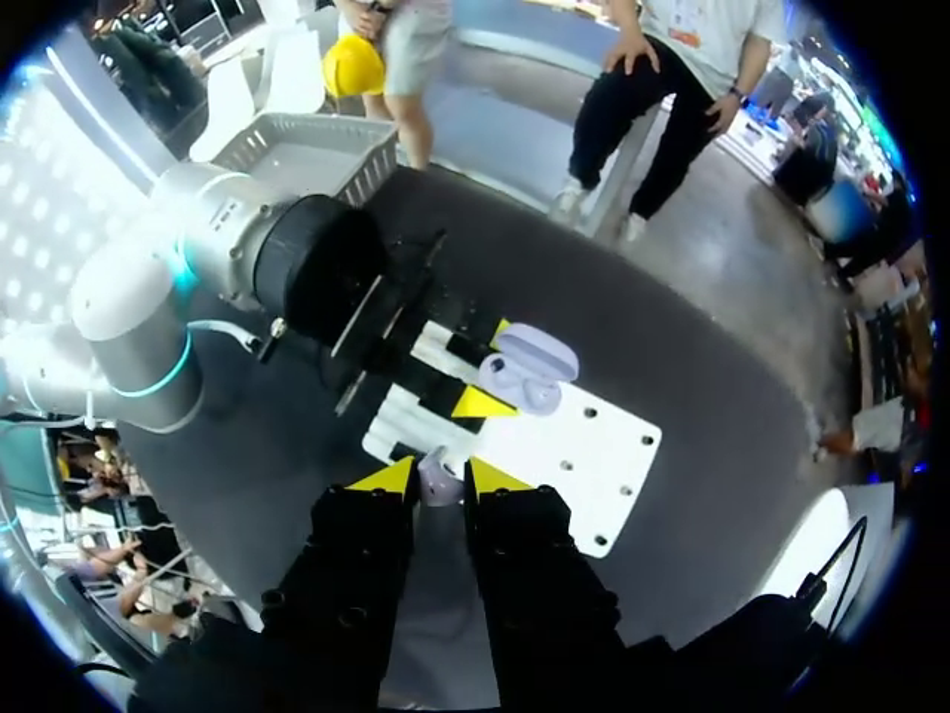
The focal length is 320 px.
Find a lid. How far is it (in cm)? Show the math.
Pixel: (523, 342)
Endpoints: (529, 369), (549, 334)
Span in pixels = √((549 - 529)² + (369 - 334)²) = 40 px
Actual span ≈ 2.2 cm
Distance from the camera = focal length · actual span / span in pixels = 320 · 2.2 / 40 = 17.6 cm
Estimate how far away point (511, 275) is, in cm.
34.7
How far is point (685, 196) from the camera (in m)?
1.188
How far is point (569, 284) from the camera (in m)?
0.342
